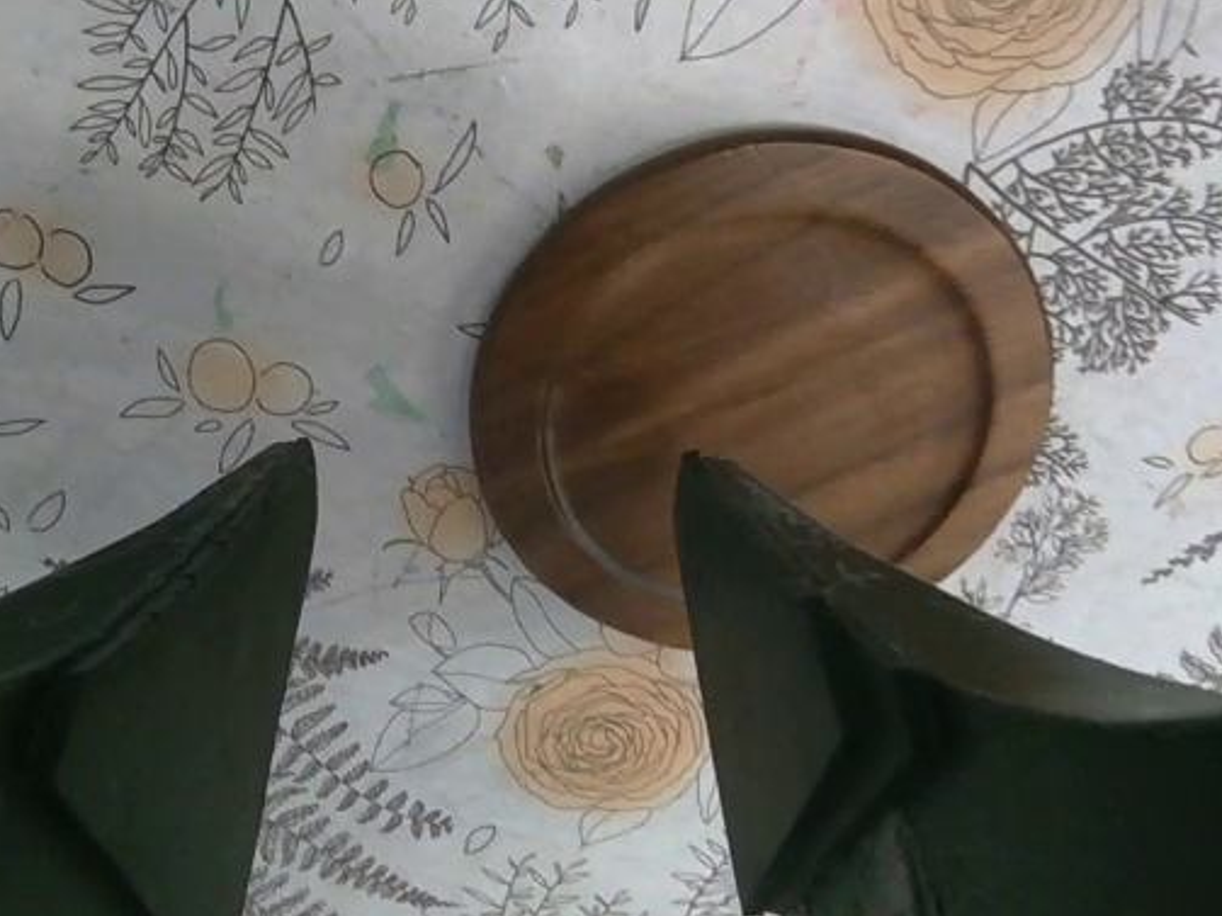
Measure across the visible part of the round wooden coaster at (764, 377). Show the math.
Real span ~ 8.9 cm
Edges: (473, 456), (1038, 297)
Span in pixels = sqrt((1038 - 473)**2 + (456 - 297)**2) = 587 px
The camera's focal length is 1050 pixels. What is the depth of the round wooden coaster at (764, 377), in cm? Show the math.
Depth = focal length * real span / span in pixels = 1050 * 8.9 / 587 = 15.9 cm
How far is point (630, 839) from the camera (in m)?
0.209
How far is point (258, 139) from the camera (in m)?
0.150
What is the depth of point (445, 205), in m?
0.154
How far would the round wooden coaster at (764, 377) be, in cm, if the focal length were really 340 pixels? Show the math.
Depth = focal length * real span / span in pixels = 340 * 8.9 / 587 = 5.2 cm
